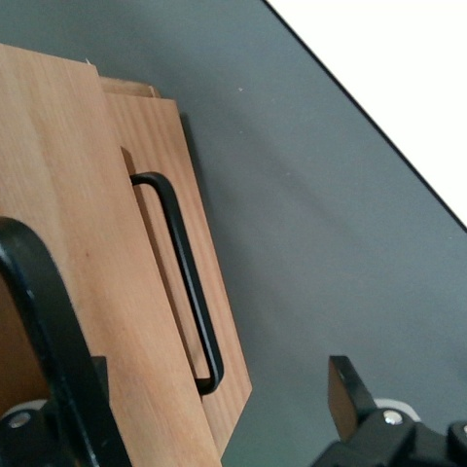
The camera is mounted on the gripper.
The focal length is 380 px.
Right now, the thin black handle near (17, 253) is 3.5 in from the gripper tips.
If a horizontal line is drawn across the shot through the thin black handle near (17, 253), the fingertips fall below it.
